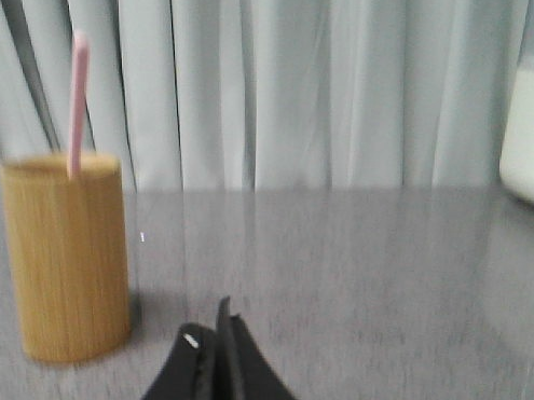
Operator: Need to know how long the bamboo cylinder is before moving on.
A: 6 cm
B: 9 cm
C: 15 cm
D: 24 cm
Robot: C
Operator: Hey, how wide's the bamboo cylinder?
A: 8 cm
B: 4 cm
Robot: A
